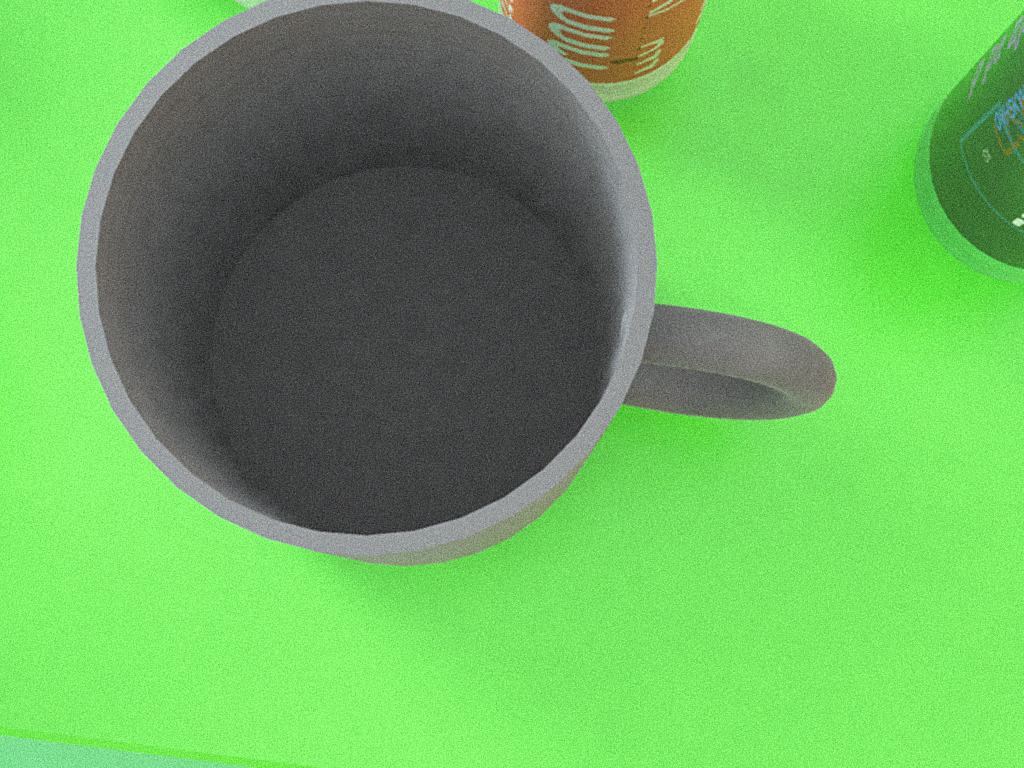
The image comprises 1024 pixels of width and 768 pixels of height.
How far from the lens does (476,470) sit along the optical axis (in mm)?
383

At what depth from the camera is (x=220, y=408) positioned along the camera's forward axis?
1.259ft

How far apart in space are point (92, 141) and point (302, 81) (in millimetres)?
96

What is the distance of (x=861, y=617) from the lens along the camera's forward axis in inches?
15.10

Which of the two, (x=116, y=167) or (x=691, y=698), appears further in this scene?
(x=691, y=698)

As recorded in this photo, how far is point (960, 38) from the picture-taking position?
398mm

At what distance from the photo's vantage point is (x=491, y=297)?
387mm

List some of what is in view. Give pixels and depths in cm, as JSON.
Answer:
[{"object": "mug", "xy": [391, 281], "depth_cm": 38.7}]

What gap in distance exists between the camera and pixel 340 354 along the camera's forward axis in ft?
1.264

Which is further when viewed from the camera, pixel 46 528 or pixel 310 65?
pixel 46 528

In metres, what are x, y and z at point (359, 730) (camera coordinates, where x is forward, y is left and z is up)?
(0.380, 0.032, -0.072)

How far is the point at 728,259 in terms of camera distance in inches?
15.43

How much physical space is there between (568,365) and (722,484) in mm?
41

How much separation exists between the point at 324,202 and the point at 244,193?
35 millimetres

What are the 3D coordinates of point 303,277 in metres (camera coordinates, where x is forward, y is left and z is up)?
(0.387, 0.044, 0.023)

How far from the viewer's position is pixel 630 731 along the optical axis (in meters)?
0.381

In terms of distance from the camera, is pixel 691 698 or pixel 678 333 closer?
pixel 678 333

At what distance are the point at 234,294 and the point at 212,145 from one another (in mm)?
73
